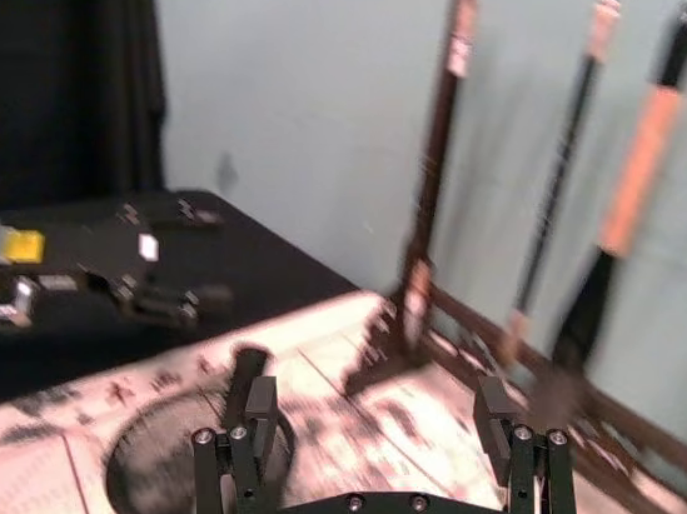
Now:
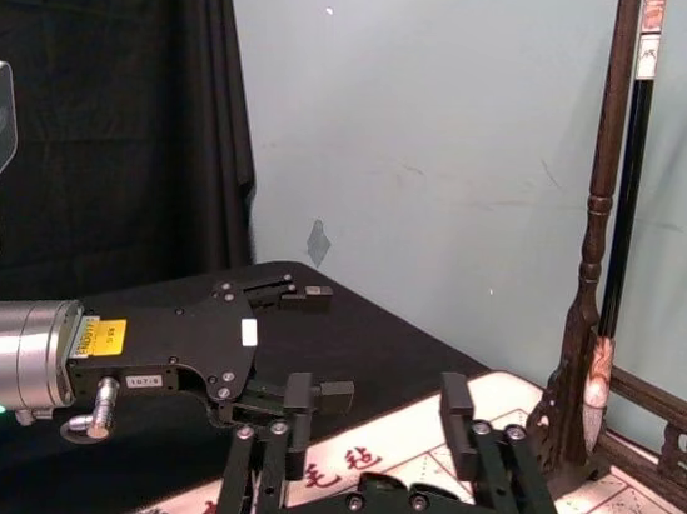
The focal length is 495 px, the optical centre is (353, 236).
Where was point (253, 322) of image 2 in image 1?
[151, 238]
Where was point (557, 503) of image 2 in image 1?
[389, 383]
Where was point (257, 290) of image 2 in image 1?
[155, 213]
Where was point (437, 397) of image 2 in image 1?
[313, 307]
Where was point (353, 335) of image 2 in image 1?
[250, 256]
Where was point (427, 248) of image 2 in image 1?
[319, 183]
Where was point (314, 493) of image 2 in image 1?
[203, 377]
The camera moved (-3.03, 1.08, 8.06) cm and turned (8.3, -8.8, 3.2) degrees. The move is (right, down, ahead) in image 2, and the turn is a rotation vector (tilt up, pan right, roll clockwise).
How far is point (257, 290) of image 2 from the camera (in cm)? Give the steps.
Same point in image 1: (155, 213)
Lens distortion: small
With the camera's turn undone = (155, 213) rotated by (-8.3, 8.8, -3.2) degrees = (239, 293)
Shift in x = 239 - 257 = -18 px
Pixels from centre = 239 - 353 = -114 px
Depth = (focal length * move right - pixels from centre * move ahead) / shift = (495 * (-3.03) - (-114) * 8.06) / (-18) = (-1499.85 - (-918.84)) / (-18) = -581.01 / (-18) = 32.3 cm
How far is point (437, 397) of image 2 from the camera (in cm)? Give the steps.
Same point in image 1: (313, 307)
Lens distortion: small
With the camera's turn undone = (313, 307) rotated by (-8.3, 8.8, -3.2) degrees = (395, 382)
Shift in x = 395 - 437 = -42 px
Pixels from centre = 395 - 353 = 42 px
Depth = (focal length * move right - pixels from centre * move ahead) / shift = (495 * (-3.03) - 42 * 8.06) / (-42) = (-1499.85 - 338.52) / (-42) = -1838.37 / (-42) = 43.8 cm
